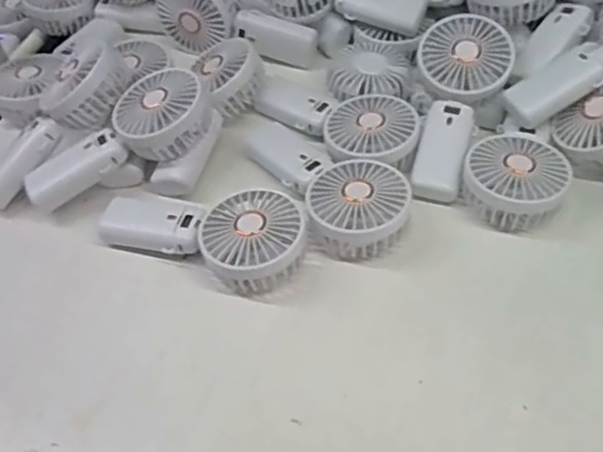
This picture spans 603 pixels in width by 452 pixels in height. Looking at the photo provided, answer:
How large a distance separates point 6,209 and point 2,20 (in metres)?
0.382

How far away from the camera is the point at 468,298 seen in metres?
0.508

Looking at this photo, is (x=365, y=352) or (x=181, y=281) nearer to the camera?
(x=365, y=352)

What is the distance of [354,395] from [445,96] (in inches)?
11.77

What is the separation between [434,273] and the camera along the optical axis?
0.523 m

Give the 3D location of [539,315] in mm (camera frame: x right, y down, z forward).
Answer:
(185, 70, 490)

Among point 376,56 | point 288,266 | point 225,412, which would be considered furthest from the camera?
point 376,56

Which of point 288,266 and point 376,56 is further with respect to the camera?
point 376,56

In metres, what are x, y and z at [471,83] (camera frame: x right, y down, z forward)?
(0.159, -0.133, 0.591)

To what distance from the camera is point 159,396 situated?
0.470 m

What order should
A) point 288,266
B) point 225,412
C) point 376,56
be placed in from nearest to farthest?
point 225,412 < point 288,266 < point 376,56

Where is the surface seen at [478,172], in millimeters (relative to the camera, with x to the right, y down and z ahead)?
(152, -46, 541)

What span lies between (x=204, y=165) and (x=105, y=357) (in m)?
0.205

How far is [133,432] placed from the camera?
17.77 inches

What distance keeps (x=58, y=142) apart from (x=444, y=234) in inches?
14.49

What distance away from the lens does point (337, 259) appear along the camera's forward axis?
539 millimetres

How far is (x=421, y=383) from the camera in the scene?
466 millimetres

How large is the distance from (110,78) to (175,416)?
1.050ft

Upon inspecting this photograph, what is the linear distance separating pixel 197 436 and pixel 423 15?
0.488m

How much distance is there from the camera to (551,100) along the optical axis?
564 millimetres

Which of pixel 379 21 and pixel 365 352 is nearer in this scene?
pixel 365 352

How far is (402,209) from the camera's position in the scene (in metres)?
0.517

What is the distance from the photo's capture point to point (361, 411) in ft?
1.490
